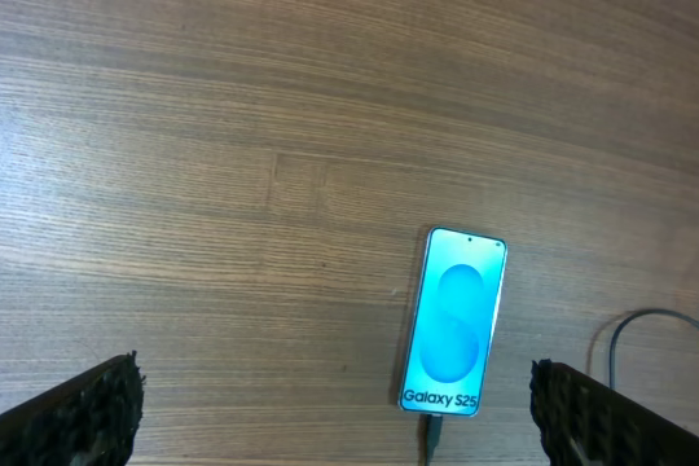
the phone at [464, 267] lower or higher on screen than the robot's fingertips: higher
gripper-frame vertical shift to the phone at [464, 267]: 10 centimeters down
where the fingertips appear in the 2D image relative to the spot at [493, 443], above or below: above
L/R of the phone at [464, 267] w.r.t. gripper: right
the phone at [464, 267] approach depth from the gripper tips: 22 centimeters
